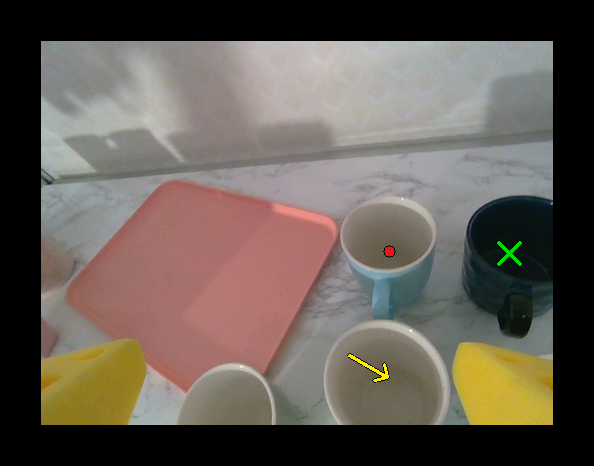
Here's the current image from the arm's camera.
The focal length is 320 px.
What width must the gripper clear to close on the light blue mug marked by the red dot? The light blue mug marked by the red dot: about 7.6 centimeters.
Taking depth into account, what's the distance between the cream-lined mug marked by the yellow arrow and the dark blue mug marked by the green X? I'd say 18.2 centimeters.
